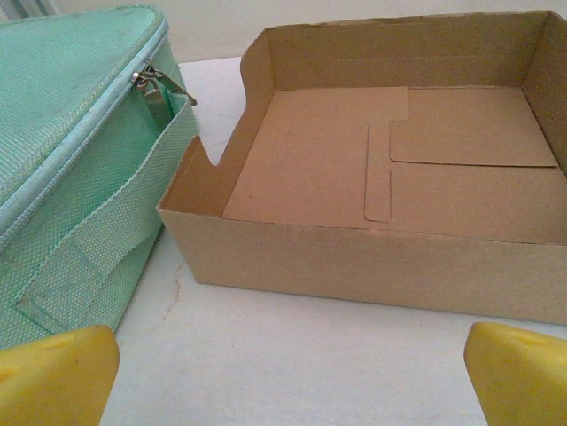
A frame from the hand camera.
What's the distance between the spot at pixel (x=19, y=34) and the spot at pixel (x=294, y=342) in cm? Digits only.

27.9

What is the direct line distance between the spot at pixel (x=547, y=40) and the spot at pixel (x=520, y=66) in cm? Digits only.

2.5

Is it the case that the spot at pixel (x=75, y=295) lies farther from the camera than the spot at pixel (x=19, y=34)? True or false?

False.

What's the depth to the spot at pixel (x=520, y=66) in cm? Digits only.

26.1

The spot at pixel (x=294, y=342) or the spot at pixel (x=547, y=40): which one is nearer the camera?

spot at pixel (x=294, y=342)

Pick the farther one: the spot at pixel (x=120, y=136) or the spot at pixel (x=462, y=295).

spot at pixel (x=120, y=136)

Taking depth into account, what's the distance between the spot at pixel (x=120, y=136) and the spot at pixel (x=75, y=295) in cm? Digits only.

7.8

